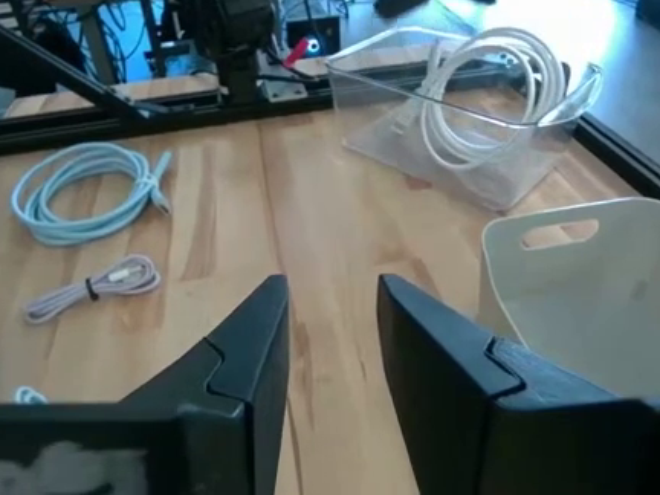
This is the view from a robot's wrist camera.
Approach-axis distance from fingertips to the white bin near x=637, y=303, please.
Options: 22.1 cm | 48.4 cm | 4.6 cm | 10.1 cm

22.1 cm

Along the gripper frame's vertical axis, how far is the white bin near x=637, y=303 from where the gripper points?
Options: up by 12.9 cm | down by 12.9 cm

down by 12.9 cm

